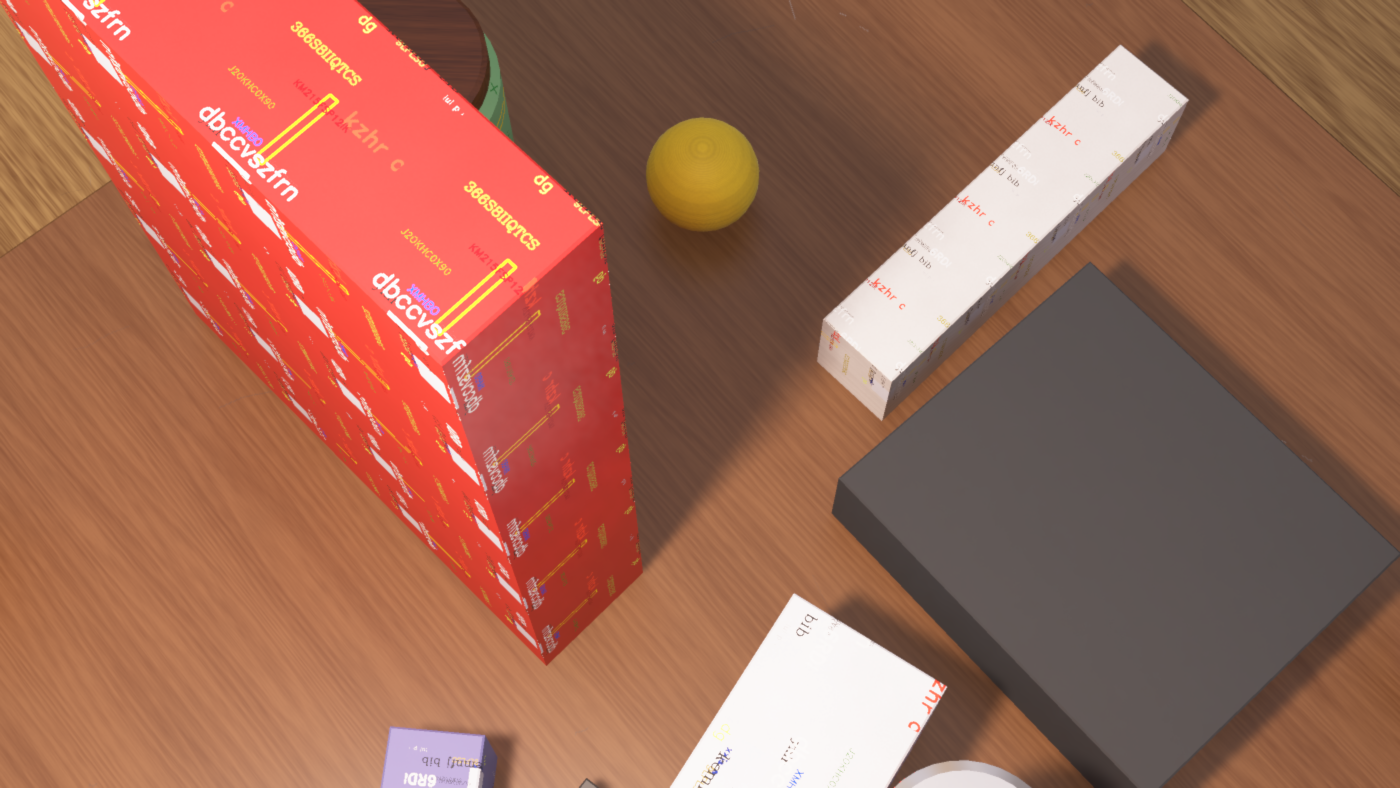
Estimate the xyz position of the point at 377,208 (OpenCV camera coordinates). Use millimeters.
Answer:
(-81, -46, 470)

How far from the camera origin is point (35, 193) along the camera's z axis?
171.9 cm

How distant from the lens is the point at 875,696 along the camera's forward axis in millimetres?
669

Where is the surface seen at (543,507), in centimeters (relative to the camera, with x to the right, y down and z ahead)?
(-5.0, 3.6, 59.9)

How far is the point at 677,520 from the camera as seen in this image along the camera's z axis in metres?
0.775

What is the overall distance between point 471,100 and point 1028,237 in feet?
0.763

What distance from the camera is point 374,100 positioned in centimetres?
48.1

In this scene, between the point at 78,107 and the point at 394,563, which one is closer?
the point at 78,107

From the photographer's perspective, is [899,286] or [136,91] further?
[899,286]

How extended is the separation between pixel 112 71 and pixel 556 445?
16.5 centimetres

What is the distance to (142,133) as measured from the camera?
553mm

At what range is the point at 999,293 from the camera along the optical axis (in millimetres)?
784

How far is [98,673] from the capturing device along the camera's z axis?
75.2cm

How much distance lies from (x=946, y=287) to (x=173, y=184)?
320 mm

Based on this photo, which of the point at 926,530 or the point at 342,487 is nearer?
the point at 926,530

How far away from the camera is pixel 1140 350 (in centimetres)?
75.1

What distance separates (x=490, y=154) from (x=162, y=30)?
9.4 cm
